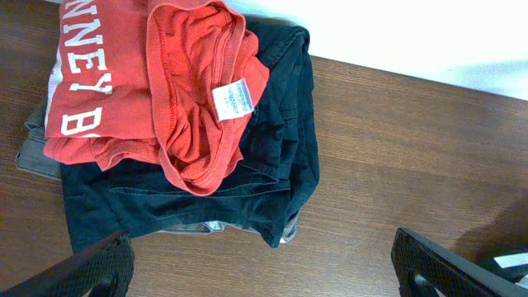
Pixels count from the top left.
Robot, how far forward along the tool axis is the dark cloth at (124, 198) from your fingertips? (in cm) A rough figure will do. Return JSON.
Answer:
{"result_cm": 16}
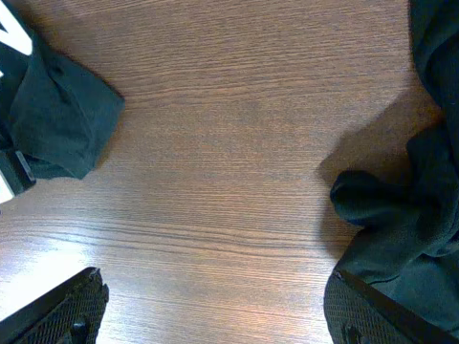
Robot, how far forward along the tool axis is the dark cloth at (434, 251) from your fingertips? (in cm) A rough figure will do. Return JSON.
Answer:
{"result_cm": 11}
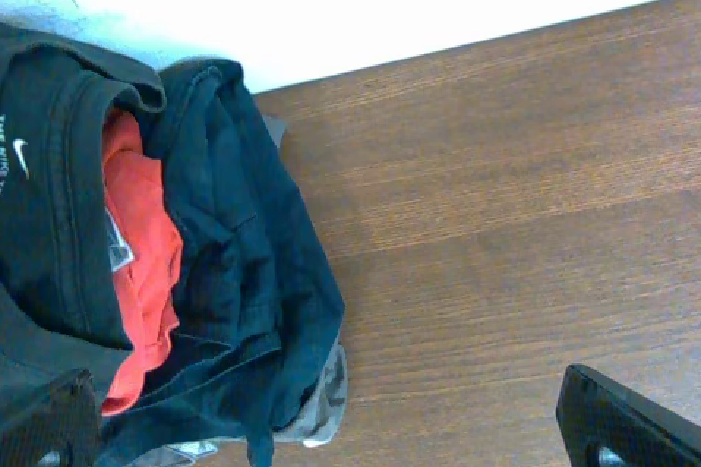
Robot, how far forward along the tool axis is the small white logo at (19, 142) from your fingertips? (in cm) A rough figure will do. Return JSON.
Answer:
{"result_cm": 15}
